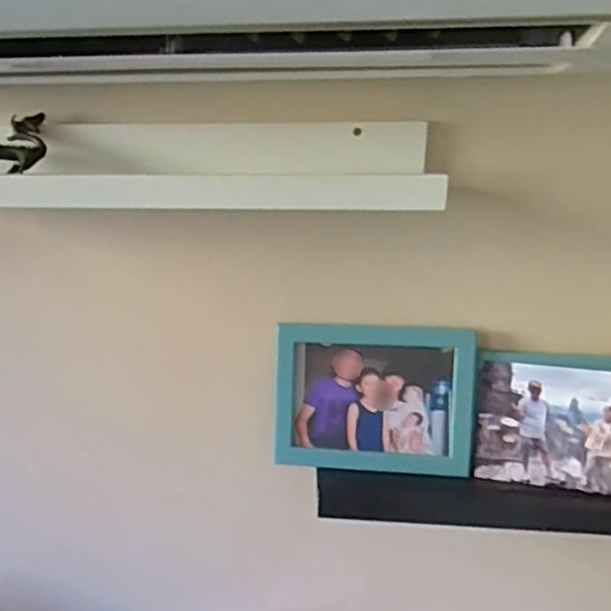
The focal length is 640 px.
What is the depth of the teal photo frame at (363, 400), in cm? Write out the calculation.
Edge pixels: (274, 399), (474, 399)
Actual size: about 22.4 cm
Size in pixels = 474 - 274 = 200 px
Depth = focal length * actual size / size in pixels = 640 * 22.4 / 200 = 71.7 cm
